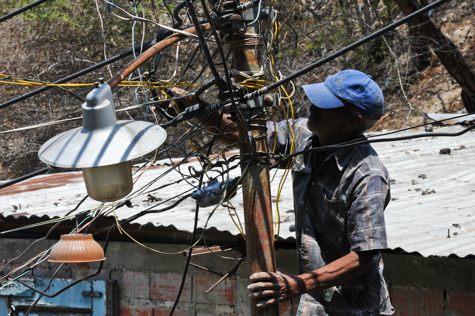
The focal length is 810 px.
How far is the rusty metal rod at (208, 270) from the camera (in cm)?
638.7
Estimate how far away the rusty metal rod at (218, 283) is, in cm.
577.7
